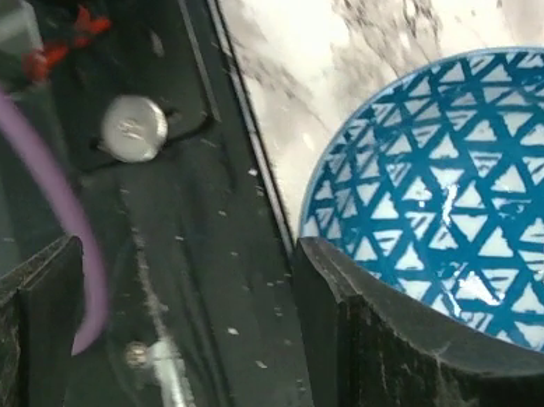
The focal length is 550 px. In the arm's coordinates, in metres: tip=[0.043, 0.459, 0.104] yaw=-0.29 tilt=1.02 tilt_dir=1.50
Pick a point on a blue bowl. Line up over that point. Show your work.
Blue bowl: at (488, 183)
Spot straight below the gripper: (261, 242)
Offset right in the image ≈ 0.086 m
Offset up in the image ≈ 0.020 m
Image right, in the arm's axes = (cos(yaw), sin(yaw)) = (cos(-0.29), sin(-0.29)) = (0.958, -0.286)
Image up, in the arm's axes = (-sin(yaw), cos(yaw)) = (0.286, 0.958)
Move = offset right × image right + offset up × image up = 0.086 × (0.958, -0.286) + 0.020 × (0.286, 0.958) = (0.088, -0.005) m
New position = tip + move = (0.043, 0.459) + (0.088, -0.005) = (0.131, 0.454) m
Distance to move = √(0.088² + (-0.005)²) = 0.088 m
Already lined up (within 0.02 m)? 0.088 ≥ 0.02, so no
